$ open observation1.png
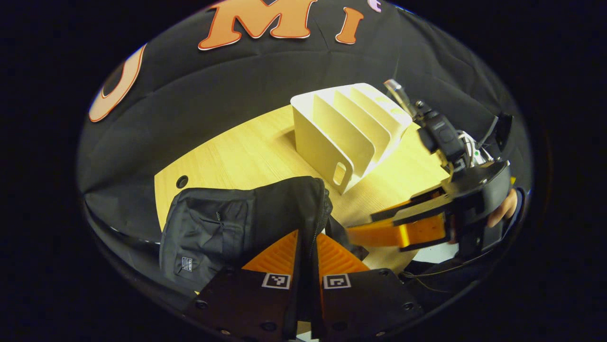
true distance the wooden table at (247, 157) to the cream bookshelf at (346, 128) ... 31cm.
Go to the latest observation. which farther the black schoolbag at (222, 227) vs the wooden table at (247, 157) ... The wooden table.
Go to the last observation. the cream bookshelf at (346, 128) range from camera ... 34cm.
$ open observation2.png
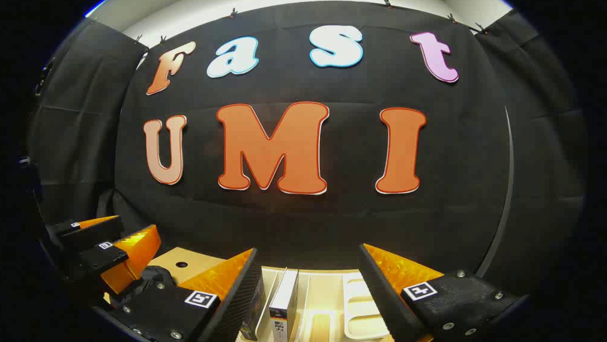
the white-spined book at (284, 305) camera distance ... 26cm.
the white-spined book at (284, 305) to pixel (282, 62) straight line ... 73cm.
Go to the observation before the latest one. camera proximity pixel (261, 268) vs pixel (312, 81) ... Pixel (261, 268).
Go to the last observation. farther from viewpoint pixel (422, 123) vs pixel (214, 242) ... Pixel (214, 242).
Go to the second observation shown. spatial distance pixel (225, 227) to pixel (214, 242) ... 12cm.
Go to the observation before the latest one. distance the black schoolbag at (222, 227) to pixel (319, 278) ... 26cm.
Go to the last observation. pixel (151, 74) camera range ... 60cm.
